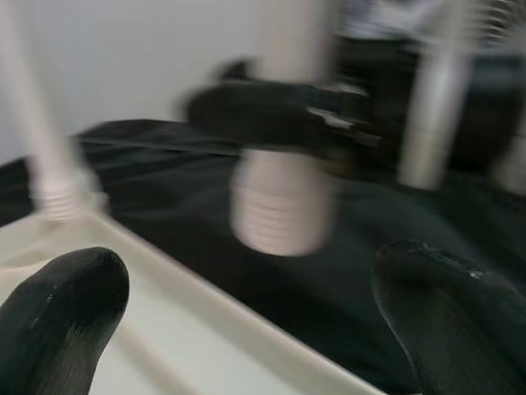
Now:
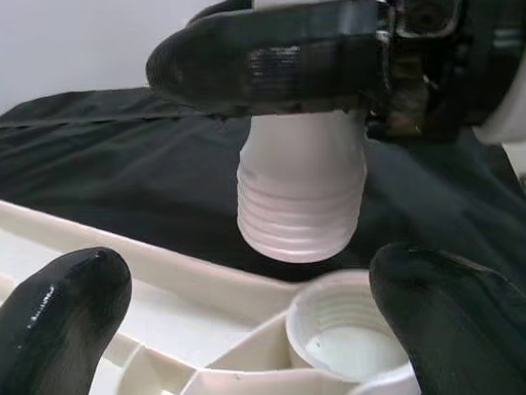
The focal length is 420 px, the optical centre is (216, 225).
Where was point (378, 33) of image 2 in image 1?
moved
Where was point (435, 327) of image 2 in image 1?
on the gripper
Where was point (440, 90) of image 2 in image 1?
moved
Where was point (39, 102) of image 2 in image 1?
[119, 123]
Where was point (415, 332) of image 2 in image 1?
on the gripper
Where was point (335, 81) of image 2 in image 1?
moved
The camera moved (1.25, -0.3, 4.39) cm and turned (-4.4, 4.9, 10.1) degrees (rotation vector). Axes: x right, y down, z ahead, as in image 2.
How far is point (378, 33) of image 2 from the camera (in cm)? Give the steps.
Same point in image 1: it moved, so can't triangulate
Depth ≈ 8.9 cm
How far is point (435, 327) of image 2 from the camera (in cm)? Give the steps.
Same point in image 1: it moves with the camera, so can't triangulate
Depth ≈ 7.5 cm
